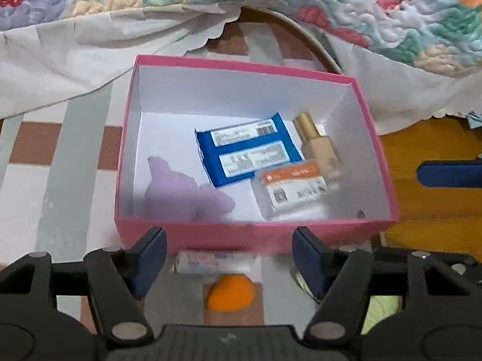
I'm wondering how far the blue packet at x=234, y=152 is from the orange egg-shaped sponge at x=234, y=290.
=> Measured point to point, the orange egg-shaped sponge at x=234, y=290 and the blue packet at x=234, y=152 are 0.178 meters apart.
Is the blue packet small enough across to fit a 0.17 meters opening? Reply YES or NO.
=> YES
How long is the blue packet?
=> The longest measurement of the blue packet is around 0.124 meters.
Judging by the image, how wide do you think the orange egg-shaped sponge at x=234, y=290 is?
=> To fit around the orange egg-shaped sponge at x=234, y=290, the fingers should spread 0.049 meters.
how far away is the blue packet from the camera in this shot
=> The blue packet has a depth from the camera of 0.431 meters.
What's the distance from my viewpoint to the orange egg-shaped sponge at x=234, y=290?
=> The orange egg-shaped sponge at x=234, y=290 sits 0.325 meters from the camera.
